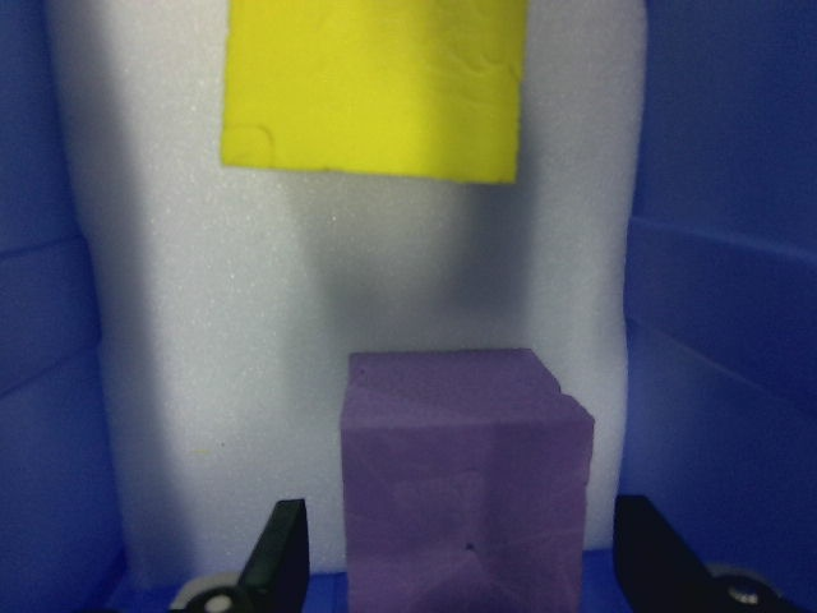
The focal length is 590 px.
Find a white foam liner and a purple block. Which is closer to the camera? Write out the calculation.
White foam liner: pixel (192, 356), depth ≈ 18.8 cm
Purple block: pixel (462, 480), depth ≈ 13.8 cm
Compare the depths: 13.8 < 18.8
Answer: purple block
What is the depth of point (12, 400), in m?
0.145
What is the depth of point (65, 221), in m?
0.171
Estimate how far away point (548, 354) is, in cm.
19.5
